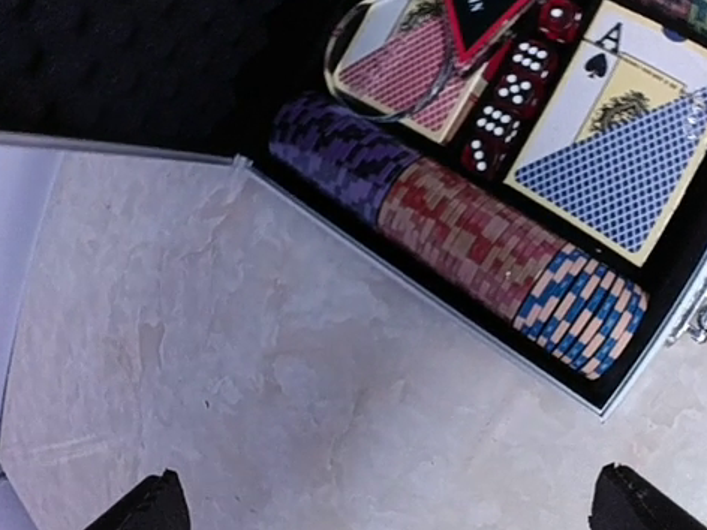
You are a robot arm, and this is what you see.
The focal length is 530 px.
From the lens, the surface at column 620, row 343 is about 0.16 metres away.
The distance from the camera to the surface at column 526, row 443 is 0.22 metres.
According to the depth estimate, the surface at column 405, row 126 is 0.23 metres from the camera.
